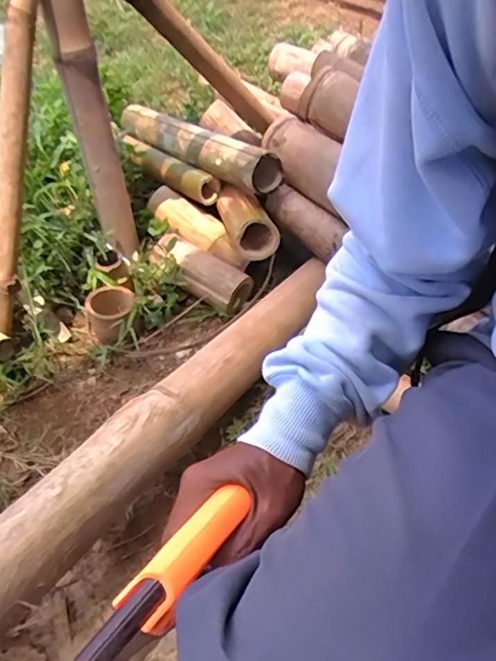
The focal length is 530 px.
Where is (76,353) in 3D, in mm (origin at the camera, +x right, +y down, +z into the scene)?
(-281, 39, 870)

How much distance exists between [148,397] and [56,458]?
188mm

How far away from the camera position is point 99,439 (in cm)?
60.0

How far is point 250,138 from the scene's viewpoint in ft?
3.428

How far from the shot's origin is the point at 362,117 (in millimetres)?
355

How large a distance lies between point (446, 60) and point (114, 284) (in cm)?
70.9

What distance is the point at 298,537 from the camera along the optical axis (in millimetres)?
221

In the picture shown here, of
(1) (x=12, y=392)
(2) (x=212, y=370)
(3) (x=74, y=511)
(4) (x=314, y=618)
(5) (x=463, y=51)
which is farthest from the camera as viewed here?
(1) (x=12, y=392)

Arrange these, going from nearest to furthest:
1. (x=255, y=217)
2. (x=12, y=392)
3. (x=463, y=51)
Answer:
(x=463, y=51) → (x=12, y=392) → (x=255, y=217)

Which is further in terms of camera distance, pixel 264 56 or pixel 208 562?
pixel 264 56

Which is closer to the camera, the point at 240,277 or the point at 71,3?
the point at 71,3

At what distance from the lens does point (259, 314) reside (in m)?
0.820

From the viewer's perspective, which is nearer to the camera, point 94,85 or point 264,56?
point 94,85

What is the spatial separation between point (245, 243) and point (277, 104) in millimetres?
508

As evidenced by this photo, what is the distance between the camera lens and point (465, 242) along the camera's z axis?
0.323 m

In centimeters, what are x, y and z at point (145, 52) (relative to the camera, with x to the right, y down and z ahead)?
(-29.1, -78.7, 155.1)

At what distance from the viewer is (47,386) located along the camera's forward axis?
2.650 ft

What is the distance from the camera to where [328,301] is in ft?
1.390

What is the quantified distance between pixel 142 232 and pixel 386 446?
815 mm

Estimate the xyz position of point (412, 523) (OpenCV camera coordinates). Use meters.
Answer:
(0.065, 0.076, 0.205)

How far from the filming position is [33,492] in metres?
0.539

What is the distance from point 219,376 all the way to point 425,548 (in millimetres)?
530

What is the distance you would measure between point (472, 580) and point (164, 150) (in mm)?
1005
